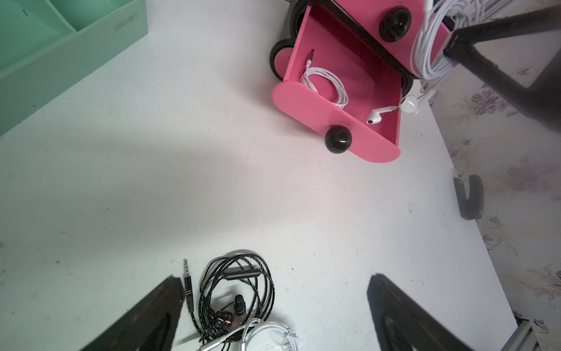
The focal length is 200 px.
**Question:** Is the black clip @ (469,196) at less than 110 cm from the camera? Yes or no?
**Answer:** yes

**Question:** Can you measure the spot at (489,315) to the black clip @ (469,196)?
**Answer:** approximately 24.0 cm

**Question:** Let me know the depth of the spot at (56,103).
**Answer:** approximately 18.0 cm

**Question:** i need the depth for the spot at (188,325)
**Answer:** approximately 17.9 cm

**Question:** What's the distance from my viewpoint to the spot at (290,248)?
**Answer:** approximately 24.7 cm

